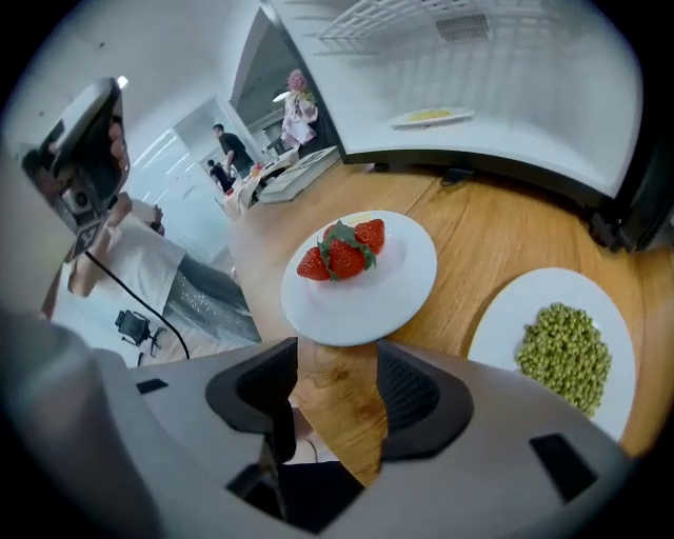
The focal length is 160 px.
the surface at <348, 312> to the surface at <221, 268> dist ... 109.4 inches
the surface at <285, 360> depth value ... 3.1 inches
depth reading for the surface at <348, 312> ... 4.9 inches
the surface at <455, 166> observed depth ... 6.0 inches
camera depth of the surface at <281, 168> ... 50.8 inches
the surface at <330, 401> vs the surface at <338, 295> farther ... the surface at <338, 295>
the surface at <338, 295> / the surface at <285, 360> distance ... 2.9 inches
